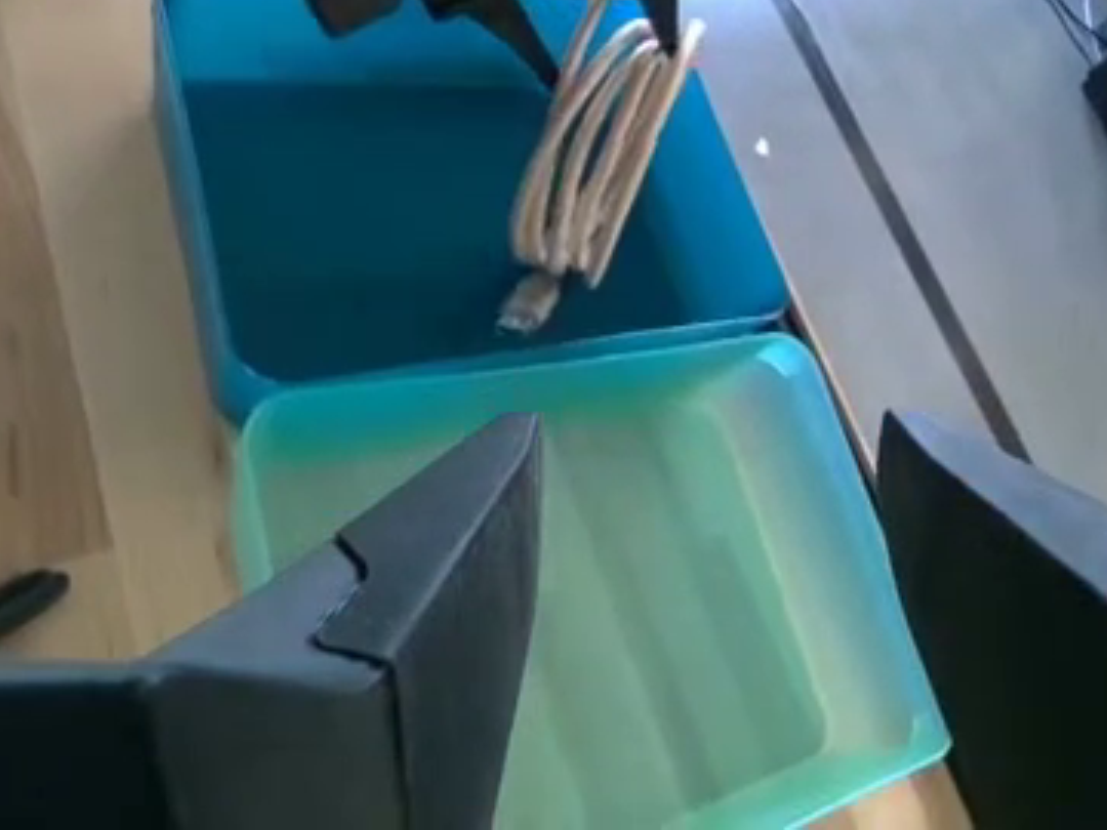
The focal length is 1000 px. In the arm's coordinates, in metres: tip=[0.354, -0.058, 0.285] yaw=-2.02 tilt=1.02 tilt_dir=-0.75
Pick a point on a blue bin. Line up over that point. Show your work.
Blue bin: pixel (349, 142)
Where the gripper would land: (272, 782)
Offset right in the picture ≈ -0.018 m (measured in the arm's xy plane; from this camera angle, the point appears right of the landing spot)
Offset up in the picture ≈ 0.269 m
Picture right, in the arm's axes = (cos(yaw), sin(yaw)) = (cos(-2.02), sin(-2.02)) = (-0.434, -0.901)
Picture up, in the arm's axes = (-sin(yaw), cos(yaw)) = (0.901, -0.434)
Move = offset right × picture right + offset up × picture up = -0.018 × (-0.434, -0.901) + 0.269 × (0.901, -0.434) = (0.250, -0.101) m
Goal = tip + move = (0.354, -0.058) + (0.250, -0.101) = (0.604, -0.159) m
Length of the move = √(0.250² + (-0.101)²) = 0.270 m
Lined up before the move (within 0.02 m)? 0.270 ≥ 0.02, so no
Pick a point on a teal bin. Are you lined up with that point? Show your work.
Teal bin: pixel (724, 708)
Where the gripper would land: (272, 782)
Offset right in the picture ≈ 0.181 m
Offset up in the picture ≈ 0.041 m
Picture right, in the arm's axes = (cos(yaw), sin(yaw)) = (cos(-2.02), sin(-2.02)) = (-0.434, -0.901)
Picture up, in the arm's axes = (-sin(yaw), cos(yaw)) = (0.901, -0.434)
Move = offset right × picture right + offset up × picture up = 0.181 × (-0.434, -0.901) + 0.041 × (0.901, -0.434) = (-0.042, -0.181) m
Goal = tip + move = (0.354, -0.058) + (-0.042, -0.181) = (0.312, -0.239) m
Length of the move = √((-0.042)² + (-0.181)²) = 0.186 m
Lined up (within 0.02 m)? 0.186 ≥ 0.02, so no
